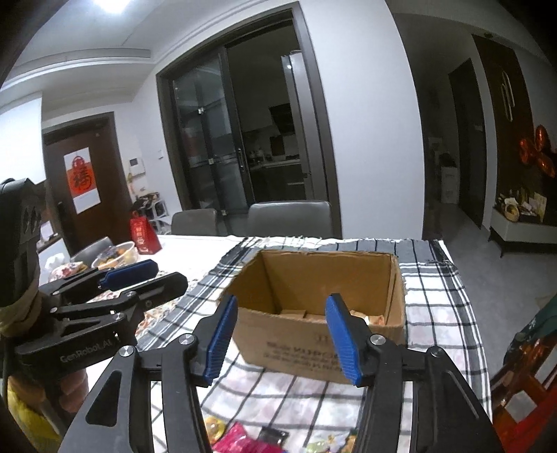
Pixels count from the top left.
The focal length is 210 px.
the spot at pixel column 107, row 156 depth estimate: 1.65m.
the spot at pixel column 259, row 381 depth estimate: 0.29m.
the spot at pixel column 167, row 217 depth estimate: 2.14m.
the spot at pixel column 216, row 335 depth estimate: 0.08m.
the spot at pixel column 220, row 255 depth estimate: 0.75m.
